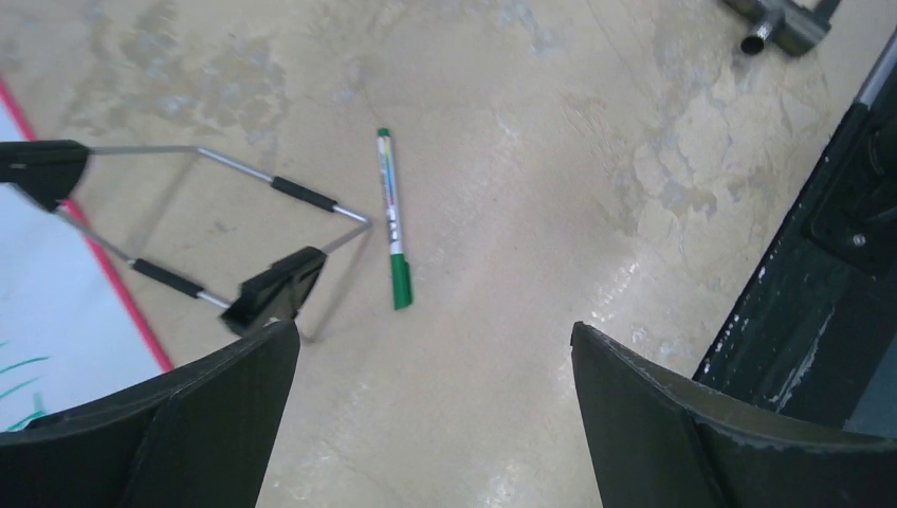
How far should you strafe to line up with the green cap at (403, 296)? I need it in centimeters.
Left by 3.1 cm
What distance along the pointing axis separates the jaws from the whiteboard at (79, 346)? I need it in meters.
About 0.093 m
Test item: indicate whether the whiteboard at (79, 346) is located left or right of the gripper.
Left
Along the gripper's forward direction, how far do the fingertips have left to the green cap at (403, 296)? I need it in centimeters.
About 12.8 cm
